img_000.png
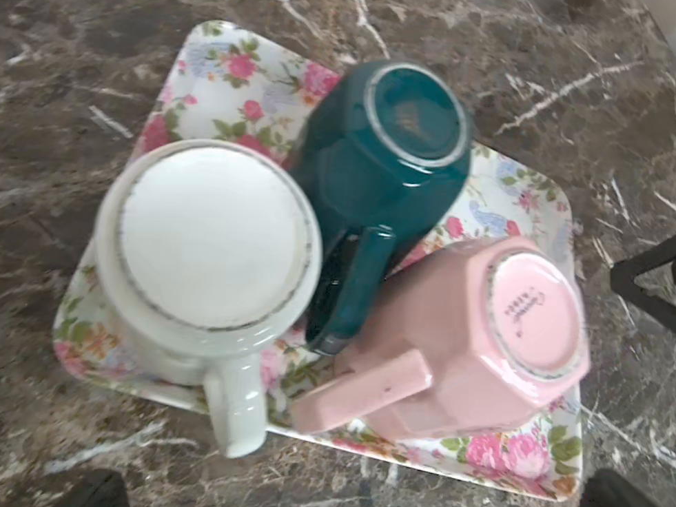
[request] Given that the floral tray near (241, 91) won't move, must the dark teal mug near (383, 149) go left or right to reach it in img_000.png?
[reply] left
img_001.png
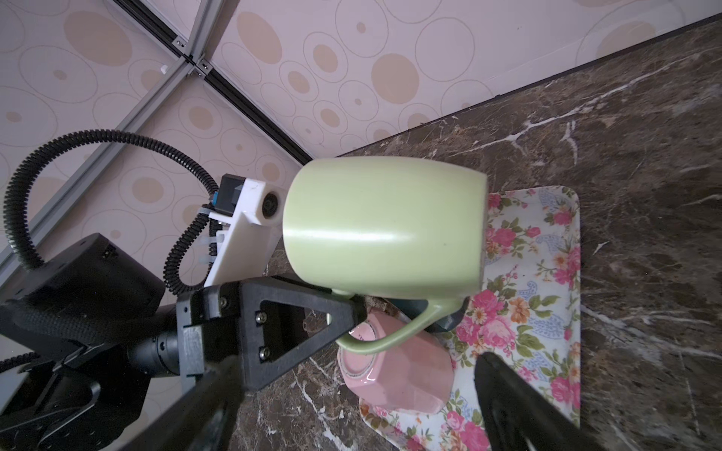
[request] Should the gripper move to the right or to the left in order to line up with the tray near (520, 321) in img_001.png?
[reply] right
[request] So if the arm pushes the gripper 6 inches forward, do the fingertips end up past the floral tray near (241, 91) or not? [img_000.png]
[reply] No.
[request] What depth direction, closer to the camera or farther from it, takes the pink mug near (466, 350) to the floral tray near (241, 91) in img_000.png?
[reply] farther
